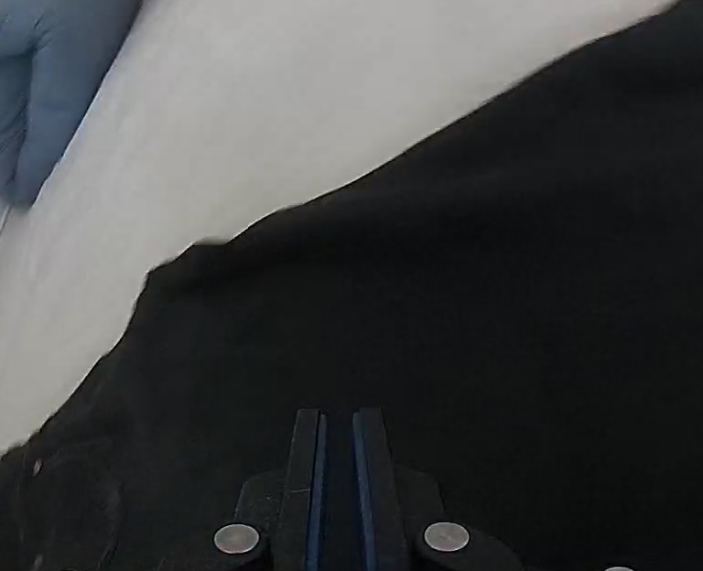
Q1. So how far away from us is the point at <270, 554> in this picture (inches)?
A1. It's 3.1 in away.

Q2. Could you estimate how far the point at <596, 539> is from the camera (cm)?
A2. Approximately 13.1 cm.

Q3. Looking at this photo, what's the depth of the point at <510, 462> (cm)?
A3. Approximately 15.4 cm.

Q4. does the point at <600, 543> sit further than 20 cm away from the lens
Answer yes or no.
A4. no

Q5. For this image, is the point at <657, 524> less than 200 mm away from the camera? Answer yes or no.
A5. yes

